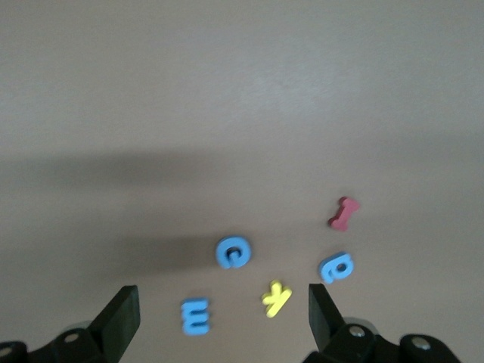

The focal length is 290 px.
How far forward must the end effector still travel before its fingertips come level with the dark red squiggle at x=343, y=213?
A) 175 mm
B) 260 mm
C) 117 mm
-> C)
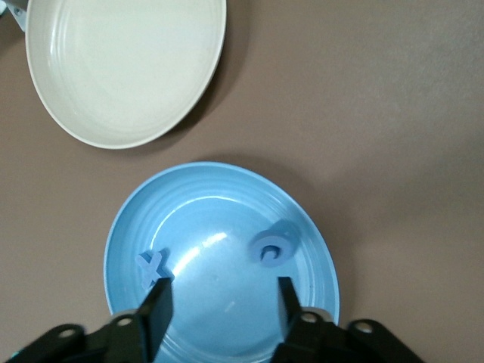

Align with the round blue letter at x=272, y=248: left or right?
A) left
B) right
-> B)
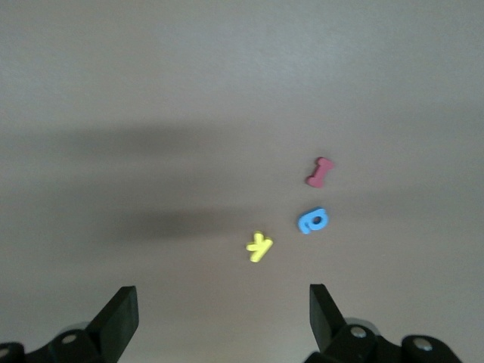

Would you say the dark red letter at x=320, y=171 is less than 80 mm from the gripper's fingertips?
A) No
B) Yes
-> A)
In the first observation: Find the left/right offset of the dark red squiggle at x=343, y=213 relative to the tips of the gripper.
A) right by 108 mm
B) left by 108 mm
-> A)
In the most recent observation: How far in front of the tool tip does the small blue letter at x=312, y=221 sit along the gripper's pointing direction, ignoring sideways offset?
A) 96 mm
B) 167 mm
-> B)
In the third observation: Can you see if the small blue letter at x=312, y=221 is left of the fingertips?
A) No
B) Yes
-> A)
